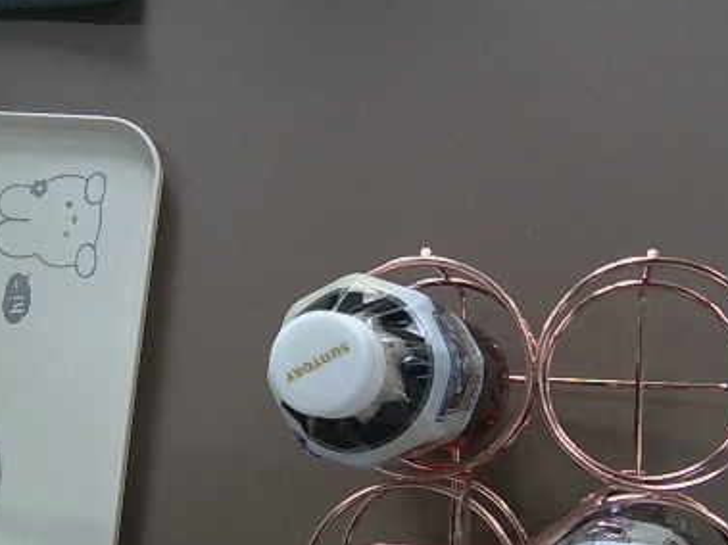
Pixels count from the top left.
Question: whether the spot at pixel <723, 478> is farther from the viewer than the spot at pixel <179, 171>
Answer yes or no.
Answer: No.

Question: At what distance from the camera does the spot at pixel <680, 62> appear?
Answer: About 476 mm.

Question: So is the spot at pixel <118, 392> further from the camera than 200 mm, would you say? Answer yes or no.
Answer: Yes.

Question: How far away from the viewer does the spot at pixel <52, 31> sit?
Answer: About 533 mm.

Question: Tell me the distance from the viewpoint to the spot at pixel <600, 227>.
Answer: About 466 mm.

Question: i need the depth for the spot at pixel <221, 85>
Answer: About 512 mm.

